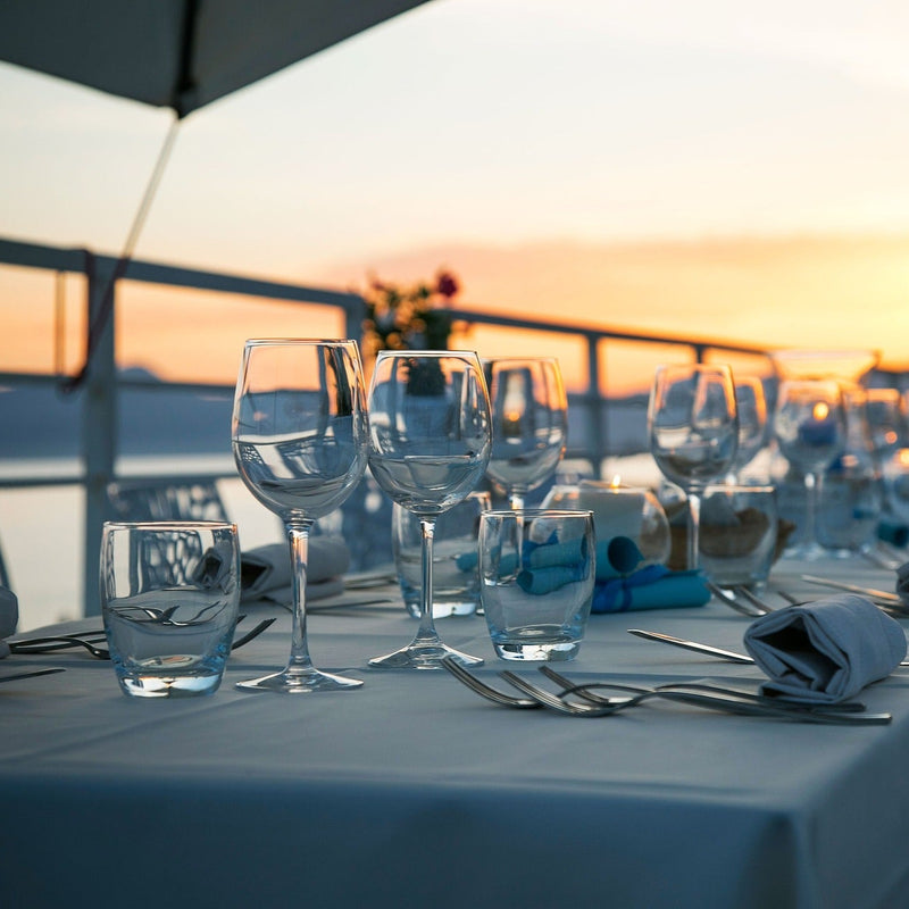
Along the camera's viewing axis, the knife located at 692,645 is 114.3 centimeters out.
As the crow flies, the wine glass located at 301,459 to the knife located at 692,645 is 26.8 centimeters.
Between the silverware on table located at 693,701 and the candle holder located at 619,514, the one more in the foreground is the silverware on table.
The blue napkin located at 641,582 sits 138.3 centimeters from the camera.
The estimated distance from the silverware on table located at 693,701 to the spot at 826,638 is 8.6 centimeters.
